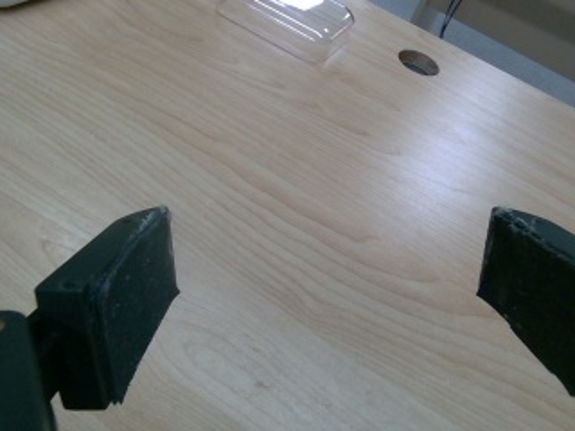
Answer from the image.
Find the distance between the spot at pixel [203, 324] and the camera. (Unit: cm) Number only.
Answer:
22.2
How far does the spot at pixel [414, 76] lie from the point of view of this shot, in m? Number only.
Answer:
0.425
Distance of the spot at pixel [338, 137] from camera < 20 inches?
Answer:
yes
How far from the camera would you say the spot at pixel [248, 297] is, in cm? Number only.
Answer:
23.6
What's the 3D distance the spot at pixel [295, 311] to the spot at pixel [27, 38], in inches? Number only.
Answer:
12.6
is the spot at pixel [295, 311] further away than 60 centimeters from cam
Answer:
no
